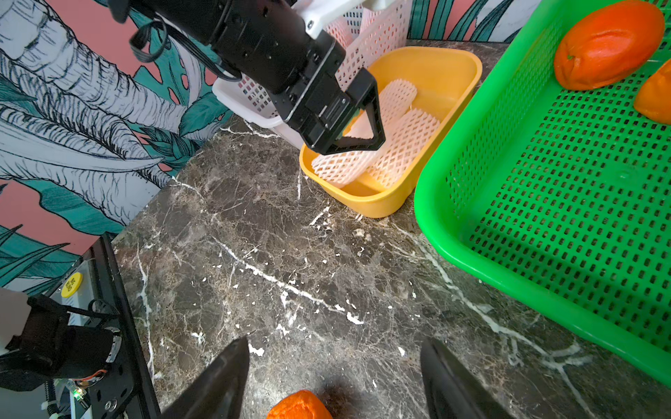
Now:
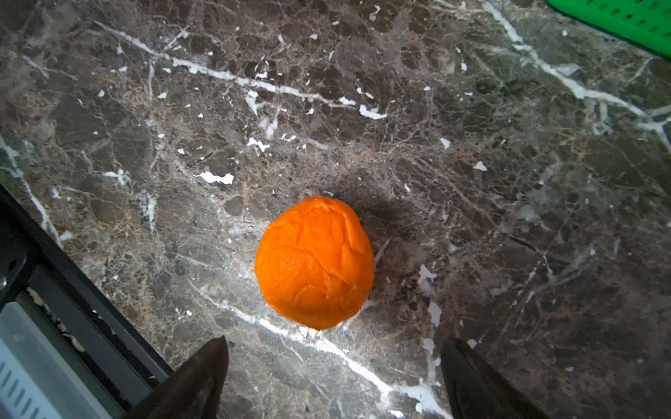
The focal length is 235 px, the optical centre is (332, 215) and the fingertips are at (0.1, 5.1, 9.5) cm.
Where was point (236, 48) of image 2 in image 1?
[280, 262]
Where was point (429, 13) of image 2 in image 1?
[392, 256]
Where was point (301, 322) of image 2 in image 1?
out of view
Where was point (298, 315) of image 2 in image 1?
out of view
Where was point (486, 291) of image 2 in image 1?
out of view
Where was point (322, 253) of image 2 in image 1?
out of view
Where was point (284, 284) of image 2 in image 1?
out of view
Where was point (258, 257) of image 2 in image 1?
out of view
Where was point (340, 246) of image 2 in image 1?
out of view
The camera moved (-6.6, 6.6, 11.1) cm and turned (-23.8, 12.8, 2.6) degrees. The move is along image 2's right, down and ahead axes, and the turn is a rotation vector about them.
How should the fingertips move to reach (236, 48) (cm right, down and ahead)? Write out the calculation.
Same point in image 1: (280, 262)
Lens distortion: small, but non-square pixels can throw off triangulation
Depth by eye ≈ 20.5 cm
Right of the camera ≈ -8.4 cm
Down from the camera ≈ -13.6 cm
Offset = (right, down, depth) − fingertips = (-8.4, -13.6, 20.5) − (0.1, 5.1, 9.5) = (-8.5, -18.7, 11.0) cm
Is that point where the fingertips would close? no
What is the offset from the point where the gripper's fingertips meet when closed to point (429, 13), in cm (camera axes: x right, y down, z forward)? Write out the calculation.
Same point in image 1: (392, 256)
Lens distortion: small, but non-square pixels can throw off triangulation
Depth by eye ≈ 17.9 cm
Right of the camera ≈ 7.4 cm
Down from the camera ≈ -14.4 cm
Offset = (right, down, depth) − fingertips = (7.4, -14.4, 17.9) − (0.1, 5.1, 9.5) = (7.3, -19.5, 8.4) cm
Is that point where the fingertips would close? no
